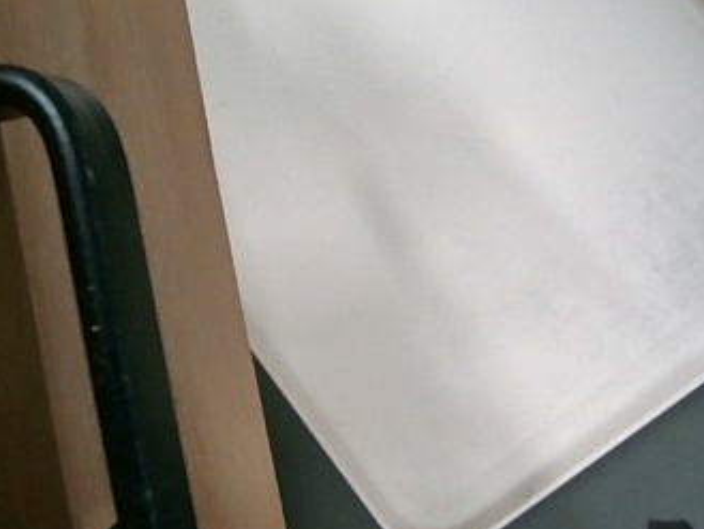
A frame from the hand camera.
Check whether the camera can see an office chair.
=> no
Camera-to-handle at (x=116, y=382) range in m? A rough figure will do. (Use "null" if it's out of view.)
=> 0.13
